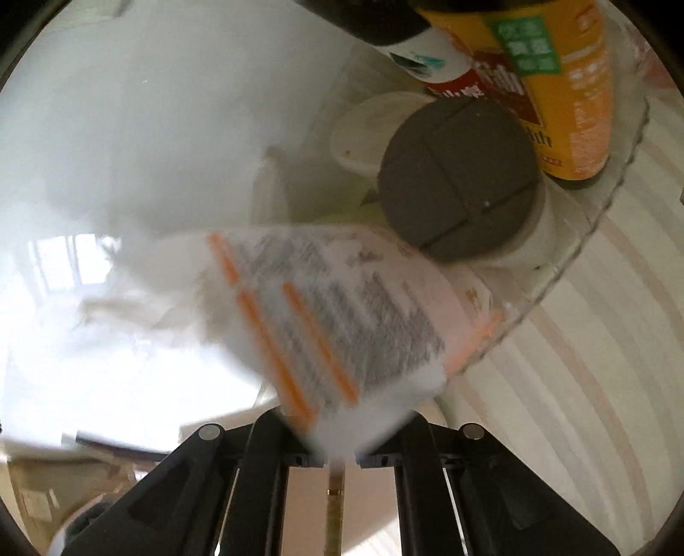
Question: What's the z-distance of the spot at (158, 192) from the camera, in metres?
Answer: Approx. 0.141 metres

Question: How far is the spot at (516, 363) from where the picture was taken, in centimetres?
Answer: Approx. 18.9 centimetres

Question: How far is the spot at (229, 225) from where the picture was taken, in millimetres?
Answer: Approx. 191 millimetres

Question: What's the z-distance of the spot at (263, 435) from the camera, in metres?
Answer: Approx. 0.064 metres

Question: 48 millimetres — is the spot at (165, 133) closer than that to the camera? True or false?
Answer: False

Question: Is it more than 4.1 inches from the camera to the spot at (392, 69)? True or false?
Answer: True

